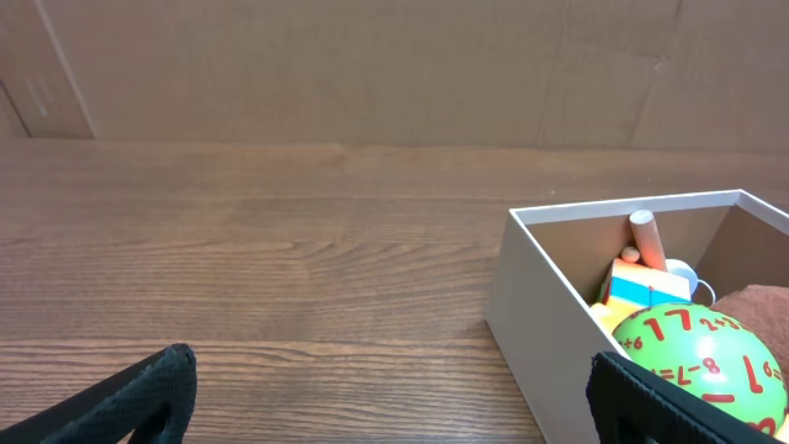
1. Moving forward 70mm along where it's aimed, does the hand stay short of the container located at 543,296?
Yep.
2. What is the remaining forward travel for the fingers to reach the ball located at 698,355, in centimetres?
It's 5.2cm.
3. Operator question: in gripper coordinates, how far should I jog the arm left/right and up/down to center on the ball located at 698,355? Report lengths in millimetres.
Go 126mm to the right and 49mm down.
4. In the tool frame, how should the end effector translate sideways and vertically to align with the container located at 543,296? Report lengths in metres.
Move 0.084m to the right and 0.065m down.
